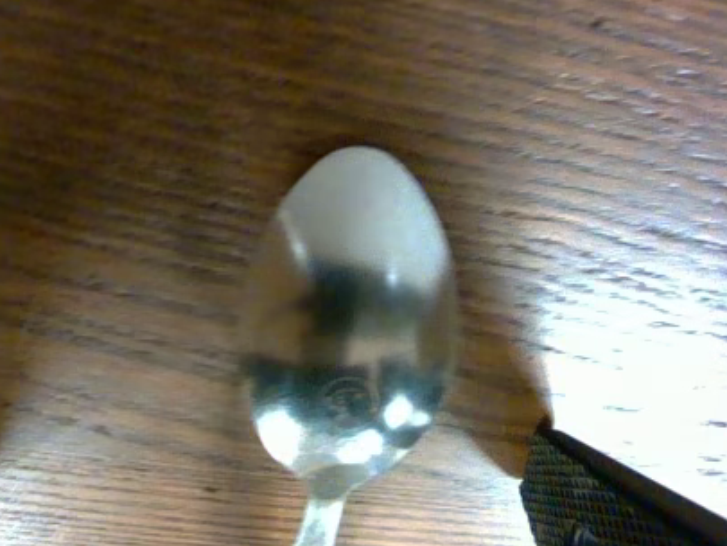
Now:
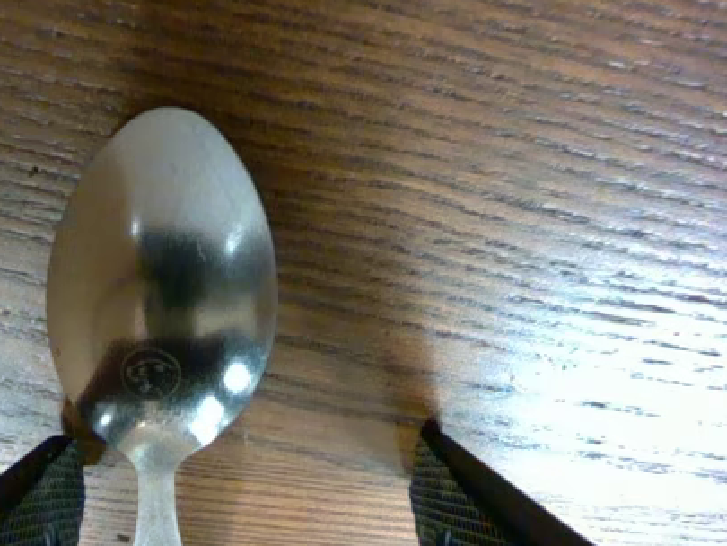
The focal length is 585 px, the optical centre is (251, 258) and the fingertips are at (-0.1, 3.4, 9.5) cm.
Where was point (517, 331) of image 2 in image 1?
[653, 354]
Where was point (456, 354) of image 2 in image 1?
[591, 377]
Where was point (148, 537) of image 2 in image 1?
out of view
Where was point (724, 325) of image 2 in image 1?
out of view
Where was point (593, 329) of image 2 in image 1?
[724, 352]
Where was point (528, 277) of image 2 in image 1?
[669, 303]
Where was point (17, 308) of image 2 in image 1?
[175, 338]
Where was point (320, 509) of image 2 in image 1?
[440, 530]
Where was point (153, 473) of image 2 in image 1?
[322, 500]
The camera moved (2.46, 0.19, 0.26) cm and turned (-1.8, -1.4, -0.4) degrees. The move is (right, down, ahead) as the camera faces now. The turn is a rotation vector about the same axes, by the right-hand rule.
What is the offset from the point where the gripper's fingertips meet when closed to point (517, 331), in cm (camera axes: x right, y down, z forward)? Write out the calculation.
Same point in image 1: (653, 354)
Lens distortion: small
Without the rotation = (653, 354) rotated by (1.8, 1.4, 0.4) degrees = (672, 340)
Shift in x = 672 − 517 = 155 px
Pixels from centre = 672 − 251 = 421 px
Depth = (focal length × move right − pixels from centre × move ahead) ÷ shift = (585 × 2.46 − 421 × 0.26) ÷ 155 = (1439.1 − 109.46) ÷ 155 = 1329.64 ÷ 155 = 8.6 cm
Right of the camera = (x − centre x) × depth ÷ focal length = (517 − 251) × 8.6 ÷ 585 = 3.9 cm
Down from the camera = (y − centre y) × depth ÷ focal length = (331 − 258) × 8.6 ÷ 585 = 1.1 cm
Offset = (right, down, depth) − fingertips = (3.9, 1.1, 8.6) − (-0.1, 3.4, 9.5) = (4.0, -2.3, -0.9) cm
Between the fingers? no
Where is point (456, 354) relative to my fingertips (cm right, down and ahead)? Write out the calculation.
Same point in image 1: (591, 377)
Lens distortion: small
Without the rotation = (591, 377) rotated by (1.8, 1.4, 0.4) degrees = (607, 362)
Shift in x = 607 − 456 = 151 px
Pixels from centre = 607 − 251 = 356 px
Depth = (focal length × move right − pixels from centre × move ahead) ÷ shift = (585 × 2.46 − 356 × 0.26) ÷ 151 = (1439.1 − 92.56) ÷ 151 = 1346.54 ÷ 151 = 8.9 cm
Right of the camera = (x − centre x) × depth ÷ focal length = (456 − 251) × 8.9 ÷ 585 = 3.1 cm
Down from the camera = (y − centre y) × depth ÷ focal length = (354 − 258) × 8.9 ÷ 585 = 1.5 cm
Offset = (right, down, depth) − fingertips = (3.1, 1.5, 8.9) − (-0.1, 3.4, 9.5) = (3.2, -1.9, -0.6) cm
Between the fingers? no
